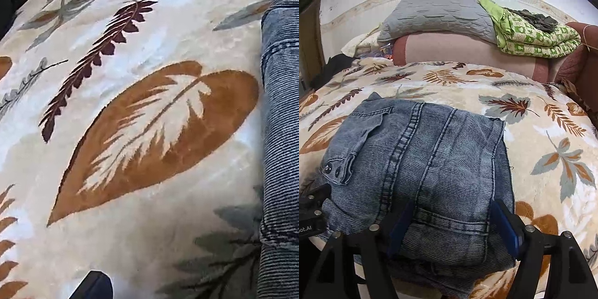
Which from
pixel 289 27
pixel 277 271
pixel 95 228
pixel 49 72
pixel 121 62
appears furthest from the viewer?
pixel 49 72

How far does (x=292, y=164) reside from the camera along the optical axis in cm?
11.0

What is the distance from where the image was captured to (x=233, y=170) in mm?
158

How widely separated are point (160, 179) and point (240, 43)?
5.15 inches

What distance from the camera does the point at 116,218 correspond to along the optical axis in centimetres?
17.6

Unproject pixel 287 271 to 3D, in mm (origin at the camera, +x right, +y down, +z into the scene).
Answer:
(50, 46, 99)

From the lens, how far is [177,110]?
0.678 ft

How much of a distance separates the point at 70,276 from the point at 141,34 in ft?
0.785

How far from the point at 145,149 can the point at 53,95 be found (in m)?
0.163

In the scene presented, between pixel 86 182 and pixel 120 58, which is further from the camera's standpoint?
pixel 120 58

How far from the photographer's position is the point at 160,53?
26.8 centimetres

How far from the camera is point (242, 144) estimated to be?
166mm

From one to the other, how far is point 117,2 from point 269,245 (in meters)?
0.392

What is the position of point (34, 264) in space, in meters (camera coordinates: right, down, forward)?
(-0.083, 0.074, 0.191)

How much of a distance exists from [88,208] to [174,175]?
0.061m

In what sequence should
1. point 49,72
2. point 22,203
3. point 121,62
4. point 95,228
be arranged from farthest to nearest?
point 49,72, point 121,62, point 22,203, point 95,228

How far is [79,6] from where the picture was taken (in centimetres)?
45.4

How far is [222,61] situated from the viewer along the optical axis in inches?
8.70

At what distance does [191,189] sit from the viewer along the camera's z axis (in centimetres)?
16.3

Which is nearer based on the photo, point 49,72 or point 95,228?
point 95,228

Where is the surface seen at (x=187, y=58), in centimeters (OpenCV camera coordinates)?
(2.8, -7.5, 24.4)

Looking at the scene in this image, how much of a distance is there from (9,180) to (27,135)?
0.049 metres

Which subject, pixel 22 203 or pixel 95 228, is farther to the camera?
pixel 22 203
